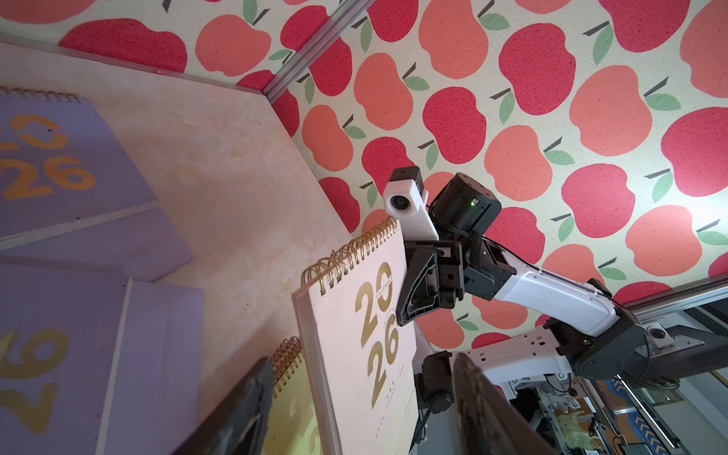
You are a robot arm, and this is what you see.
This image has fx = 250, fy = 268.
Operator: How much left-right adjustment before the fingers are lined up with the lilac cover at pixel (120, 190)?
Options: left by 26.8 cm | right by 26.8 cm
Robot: left by 26.8 cm
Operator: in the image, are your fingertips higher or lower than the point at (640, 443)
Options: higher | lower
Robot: higher
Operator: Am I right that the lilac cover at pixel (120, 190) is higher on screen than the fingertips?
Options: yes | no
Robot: yes
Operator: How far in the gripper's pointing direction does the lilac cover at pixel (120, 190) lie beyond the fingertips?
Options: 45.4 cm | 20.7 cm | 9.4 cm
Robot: 20.7 cm
